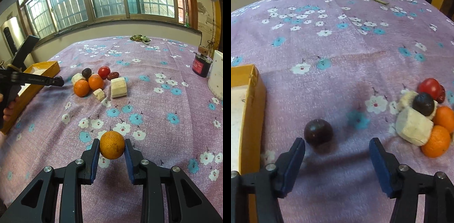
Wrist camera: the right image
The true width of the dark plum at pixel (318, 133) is 1.1 in.
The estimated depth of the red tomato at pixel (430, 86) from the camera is 5.4 in.
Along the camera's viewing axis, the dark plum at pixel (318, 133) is 4.8 in out.
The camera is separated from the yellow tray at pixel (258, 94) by 5.2 in.
